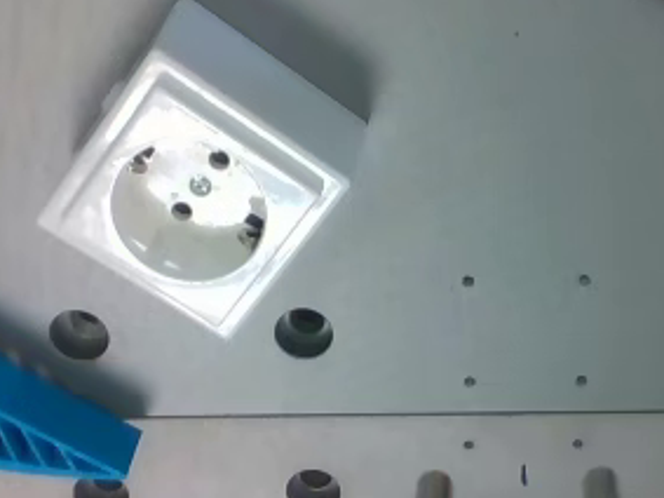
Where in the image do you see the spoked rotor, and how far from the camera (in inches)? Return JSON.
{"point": null, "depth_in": null}

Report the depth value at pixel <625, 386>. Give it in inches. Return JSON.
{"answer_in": 17.6}

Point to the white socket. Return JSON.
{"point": [205, 198]}

